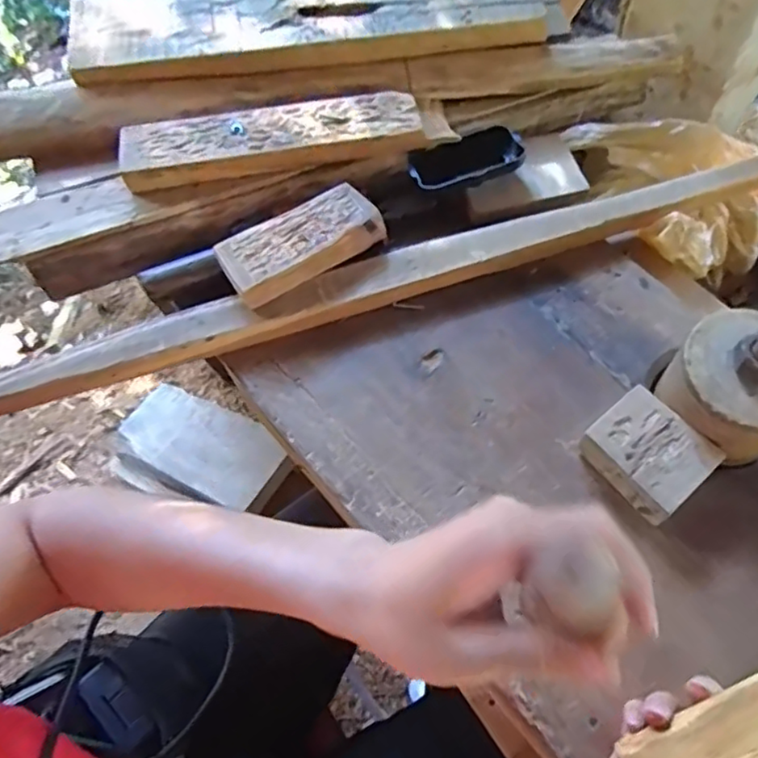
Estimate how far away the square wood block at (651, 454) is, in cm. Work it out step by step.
Edge pixels: (606, 411), (690, 495)
Real size ≈ 9.1 cm
Size in pixels = √((690 - 606)² + (495 - 411)²) = 119 px
Focal length ≈ 610 px
Depth = focal length × real size / size in pixels = 610 × 9.1 / 119 = 46.6 cm
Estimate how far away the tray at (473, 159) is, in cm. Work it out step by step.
Edge pixels: (411, 179), (521, 144)
Real size ≈ 11.1 cm
Size in pixels = √((521 - 411)² + (179 - 144)²) = 115 px
Depth = focal length × real size / size in pixels = 610 × 11.1 / 115 = 58.9 cm
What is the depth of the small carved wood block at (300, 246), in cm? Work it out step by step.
Edge pixels: (229, 281), (373, 203)
Real size ≈ 14.4 cm
Size in pixels = √((373 - 229)² + (281 - 203)²) = 164 px
Depth = focal length × real size / size in pixels = 610 × 14.4 / 164 = 53.6 cm
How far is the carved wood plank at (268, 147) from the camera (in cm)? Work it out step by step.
Edge pixels: (118, 162), (442, 113)
Real size ≈ 30.8 cm
Size in pixels = √((442 - 118)² + (162 - 113)²) = 328 px
Depth = focal length × real size / size in pixels = 610 × 30.8 / 328 = 57.3 cm
